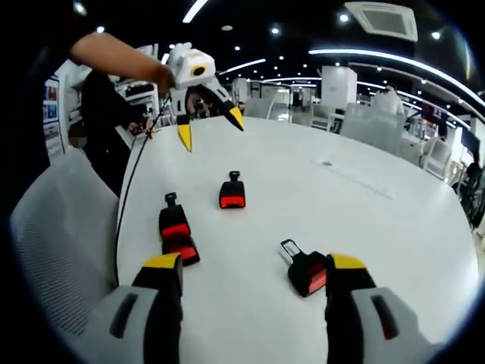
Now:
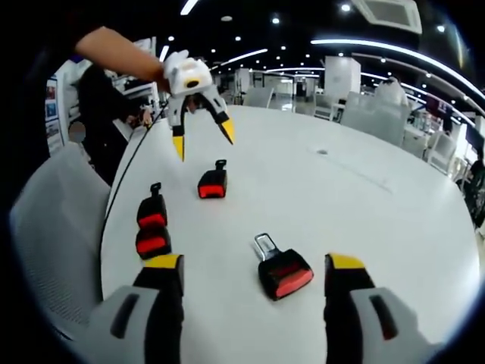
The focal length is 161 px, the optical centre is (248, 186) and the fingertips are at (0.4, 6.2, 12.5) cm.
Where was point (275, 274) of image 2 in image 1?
[304, 274]
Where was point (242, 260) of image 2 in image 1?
[268, 264]
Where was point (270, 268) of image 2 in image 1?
[299, 269]
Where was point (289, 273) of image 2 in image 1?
[316, 271]
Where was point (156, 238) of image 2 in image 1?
[186, 248]
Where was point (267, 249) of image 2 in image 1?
[293, 253]
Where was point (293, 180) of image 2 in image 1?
[304, 190]
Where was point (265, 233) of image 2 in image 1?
[289, 239]
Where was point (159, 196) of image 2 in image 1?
[178, 206]
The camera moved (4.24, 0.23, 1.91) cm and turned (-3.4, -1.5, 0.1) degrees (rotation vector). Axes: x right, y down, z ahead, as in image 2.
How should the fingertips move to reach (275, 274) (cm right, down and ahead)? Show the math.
Match in image 1: (304, 274)
Lens distortion: too large to triangulate
Estimated depth ≈ 14.0 cm
Right of the camera ≈ 2.7 cm
Down from the camera ≈ 8.6 cm
From the fingertips = (right, down, depth) − fingertips = (2.7, 8.6, 14.0) − (0.4, 6.2, 12.5) = (2.3, 2.4, 1.5) cm
Between the fingers? no
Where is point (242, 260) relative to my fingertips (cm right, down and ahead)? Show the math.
Match in image 1: (268, 264)
Lens distortion: too large to triangulate
Estimated depth ≈ 18.6 cm
Right of the camera ≈ -0.8 cm
Down from the camera ≈ 9.2 cm
From the fingertips = (right, down, depth) − fingertips = (-0.8, 9.2, 18.6) − (0.4, 6.2, 12.5) = (-1.2, 3.0, 6.1) cm
Between the fingers? no
